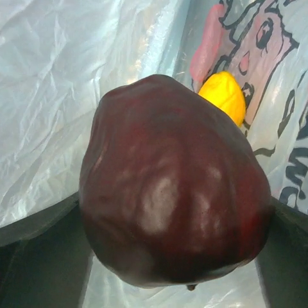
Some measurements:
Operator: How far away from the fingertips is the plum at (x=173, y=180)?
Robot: 64 mm away.
